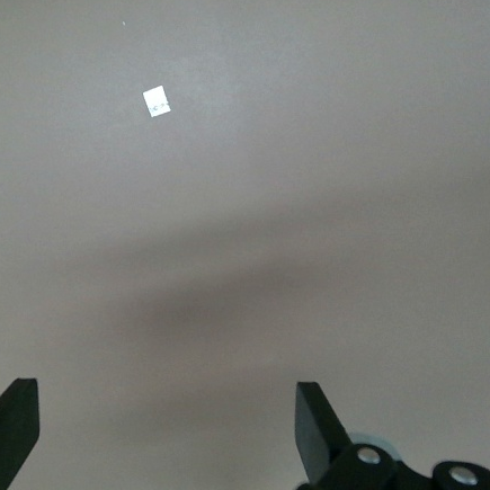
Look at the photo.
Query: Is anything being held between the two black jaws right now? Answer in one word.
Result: No
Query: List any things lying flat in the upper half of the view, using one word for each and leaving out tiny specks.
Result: tag
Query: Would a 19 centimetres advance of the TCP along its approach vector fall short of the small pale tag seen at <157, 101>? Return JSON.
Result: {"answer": true}
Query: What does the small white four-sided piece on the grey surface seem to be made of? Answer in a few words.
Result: Paper or thin card
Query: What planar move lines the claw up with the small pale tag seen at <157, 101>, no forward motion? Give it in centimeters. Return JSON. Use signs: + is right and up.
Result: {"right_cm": -3.5, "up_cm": 17.2}
